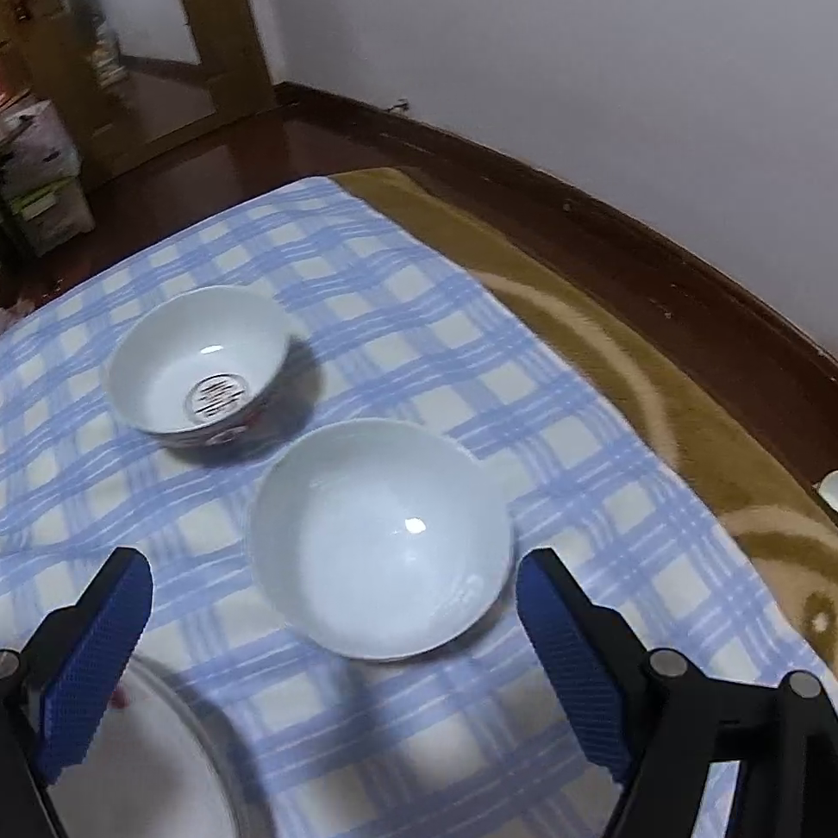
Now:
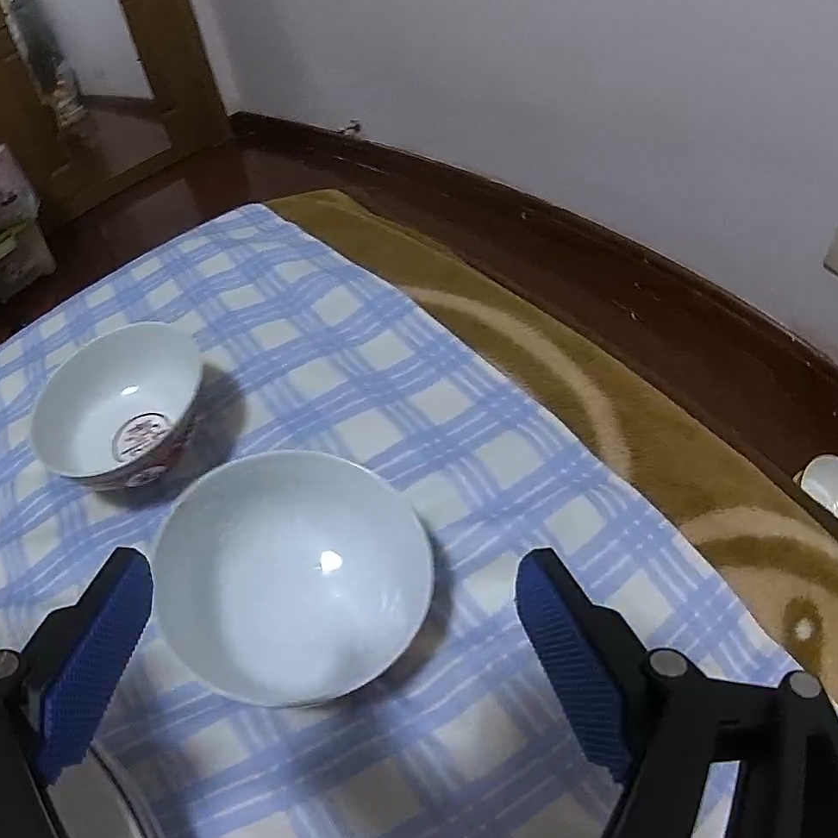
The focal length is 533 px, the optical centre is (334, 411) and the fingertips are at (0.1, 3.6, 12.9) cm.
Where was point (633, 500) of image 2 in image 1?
[680, 489]
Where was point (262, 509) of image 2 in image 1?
[350, 472]
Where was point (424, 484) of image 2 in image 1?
[495, 459]
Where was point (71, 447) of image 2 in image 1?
[146, 402]
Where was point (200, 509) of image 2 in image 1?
[291, 468]
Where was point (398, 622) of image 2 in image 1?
[476, 585]
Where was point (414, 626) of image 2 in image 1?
[494, 589]
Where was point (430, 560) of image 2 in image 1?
[510, 529]
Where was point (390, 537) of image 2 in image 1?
[472, 505]
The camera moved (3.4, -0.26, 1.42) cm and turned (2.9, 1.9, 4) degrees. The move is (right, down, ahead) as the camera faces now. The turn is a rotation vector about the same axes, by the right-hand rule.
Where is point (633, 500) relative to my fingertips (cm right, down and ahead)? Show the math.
Match in image 1: (680, 489)
Lens distortion: too large to triangulate
Depth by eye ≈ 24.0 cm
Right of the camera ≈ 15.3 cm
Down from the camera ≈ 4.6 cm
From the fingertips = (right, down, depth) − fingertips = (15.3, 4.6, 24.0) − (0.1, 3.6, 12.9) = (15.2, 1.0, 11.1) cm
Would the fingertips close on that exact spot? no
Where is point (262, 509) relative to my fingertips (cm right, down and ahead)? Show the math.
Match in image 1: (350, 472)
Lens distortion: small
Without the rotation = (350, 472) rotated by (-2.9, -1.9, -4) degrees = (338, 499)
Disparity in x = 338 − 262 = 76 px
Pixels from centre = 338 − 334 = 4 px
Depth = (focal length × move right − pixels from centre × move ahead) / disparity = (533 × 3.4 − 4 × 1.42) / 76 = (1812.2 − 5.68) / 76 = 1806.52 / 76 = 23.8 cm
Right of the camera = (x − centre x) × depth / focal length = (262 − 334) × 23.8 / 533 = -3.2 cm
Down from the camera = (y − centre y) × depth / focal length = (509 − 411) × 23.8 / 533 = 4.4 cm
From the fingertips = (right, down, depth) − fingertips = (-3.2, 4.4, 23.8) − (0.1, 3.6, 12.9) = (-3.3, 0.8, 10.9) cm
Would the fingertips close on that exact spot? no
